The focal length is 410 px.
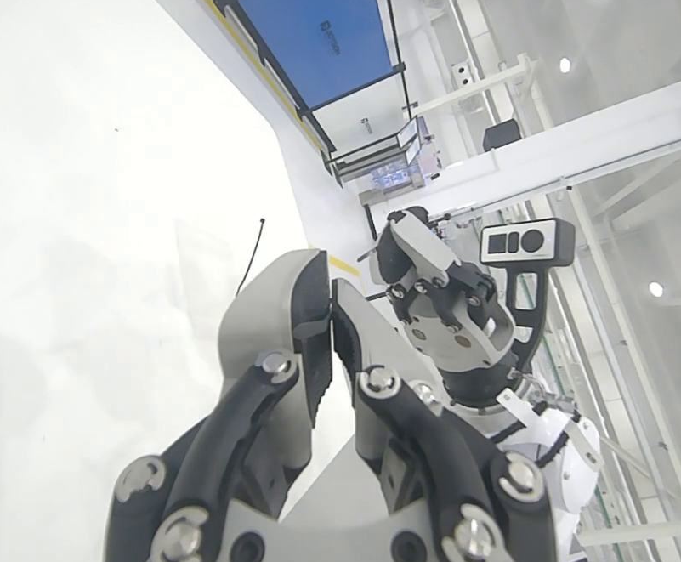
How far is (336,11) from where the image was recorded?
7.760 ft

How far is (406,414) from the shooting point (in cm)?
8.3

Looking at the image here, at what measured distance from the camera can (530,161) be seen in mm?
2878

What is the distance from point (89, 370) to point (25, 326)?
47 mm

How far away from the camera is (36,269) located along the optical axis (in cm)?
21.6

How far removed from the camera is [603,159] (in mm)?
2642

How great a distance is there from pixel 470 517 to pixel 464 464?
0.011m

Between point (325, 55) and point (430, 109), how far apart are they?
1.868 metres

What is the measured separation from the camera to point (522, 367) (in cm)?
28.6

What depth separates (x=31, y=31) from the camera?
0.254 metres

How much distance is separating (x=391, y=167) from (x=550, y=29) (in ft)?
6.624

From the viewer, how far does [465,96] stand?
4.130 meters

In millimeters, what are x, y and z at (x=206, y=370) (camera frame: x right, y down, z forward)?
(-120, 80, 349)

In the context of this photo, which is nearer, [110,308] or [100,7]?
[110,308]

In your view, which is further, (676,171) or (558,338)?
(558,338)

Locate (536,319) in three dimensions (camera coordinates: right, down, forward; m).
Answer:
(0.145, 0.028, 0.302)

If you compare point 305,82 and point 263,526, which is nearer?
point 263,526

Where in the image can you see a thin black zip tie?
(252, 256)
